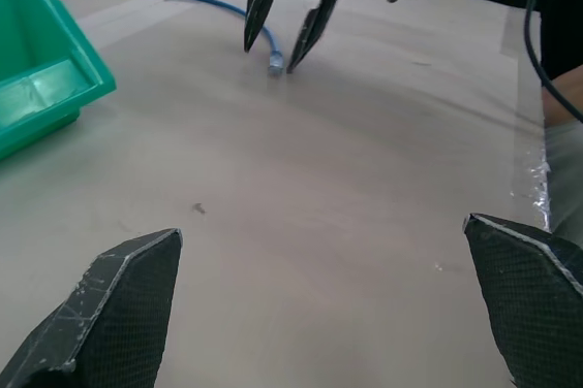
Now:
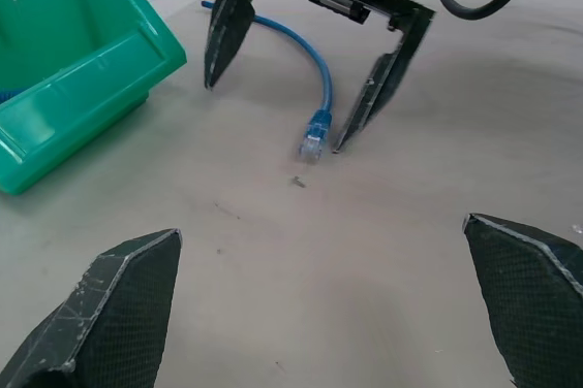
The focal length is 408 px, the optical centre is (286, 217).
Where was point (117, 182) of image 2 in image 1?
[28, 194]
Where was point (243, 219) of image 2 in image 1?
hidden
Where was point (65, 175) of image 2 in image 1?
out of view
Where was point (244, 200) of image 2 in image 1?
[141, 221]
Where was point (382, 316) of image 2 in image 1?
[234, 334]
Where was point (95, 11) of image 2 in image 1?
[33, 34]
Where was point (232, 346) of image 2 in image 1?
hidden
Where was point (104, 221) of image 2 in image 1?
[7, 229]
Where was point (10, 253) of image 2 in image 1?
out of view
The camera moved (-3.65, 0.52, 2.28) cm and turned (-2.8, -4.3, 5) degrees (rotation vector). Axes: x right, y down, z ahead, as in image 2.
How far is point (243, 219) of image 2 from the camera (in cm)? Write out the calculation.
Same point in image 1: hidden, so can't triangulate
Estimated depth ≈ 16.9 cm
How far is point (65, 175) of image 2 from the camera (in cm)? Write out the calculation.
Same point in image 1: out of view, so can't triangulate
Estimated depth ≈ 19.1 cm
